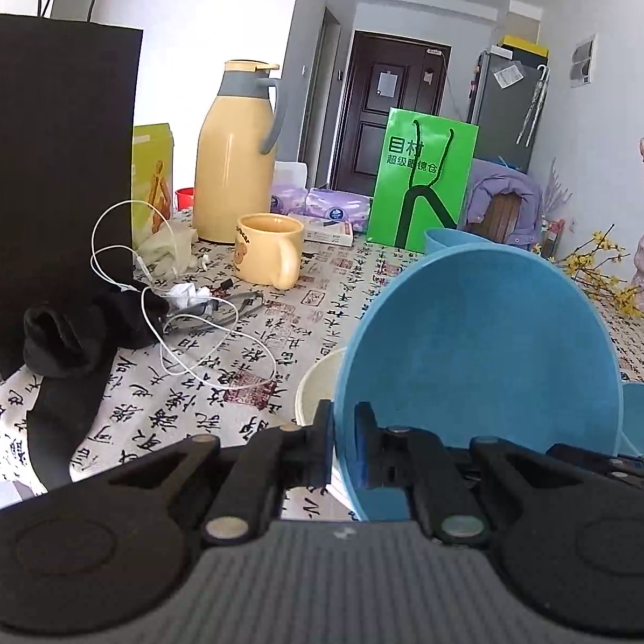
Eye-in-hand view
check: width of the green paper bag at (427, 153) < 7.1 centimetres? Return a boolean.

false

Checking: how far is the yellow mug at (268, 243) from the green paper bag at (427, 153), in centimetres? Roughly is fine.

38 centimetres

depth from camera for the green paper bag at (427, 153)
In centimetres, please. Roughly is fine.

70 centimetres

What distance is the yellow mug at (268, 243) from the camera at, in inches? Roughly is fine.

20 inches

